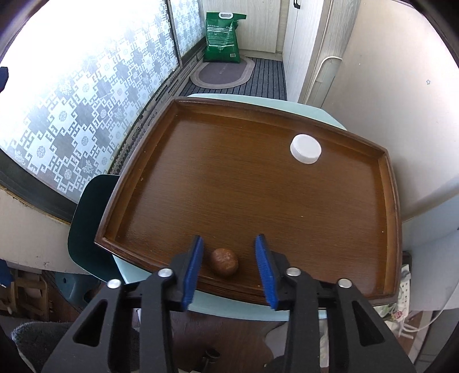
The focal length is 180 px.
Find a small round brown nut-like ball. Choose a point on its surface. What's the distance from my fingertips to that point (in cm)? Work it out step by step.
Where the fingertips would meet: pixel (230, 242), depth ≈ 12.9 cm
Small round brown nut-like ball: pixel (225, 261), depth ≈ 11.2 cm
Ahead = object depth - fingertip depth = 11.2 - 12.9 = -1.7 cm
Right of the fingertips ≈ -0.4 cm
Down from the fingertips ≈ 0.9 cm
Straight-line distance = √(ahead² + right² + down²) = √((-1.7)² + (-0.4)² + 0.9²) = 2.0 cm
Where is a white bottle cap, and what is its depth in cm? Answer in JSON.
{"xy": [306, 149], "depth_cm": 15.2}
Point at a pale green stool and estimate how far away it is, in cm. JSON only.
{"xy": [321, 111], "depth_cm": 20.5}
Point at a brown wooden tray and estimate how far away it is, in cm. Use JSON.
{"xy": [134, 184], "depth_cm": 14.6}
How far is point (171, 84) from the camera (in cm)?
76.8
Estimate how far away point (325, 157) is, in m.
0.159
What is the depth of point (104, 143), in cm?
46.0
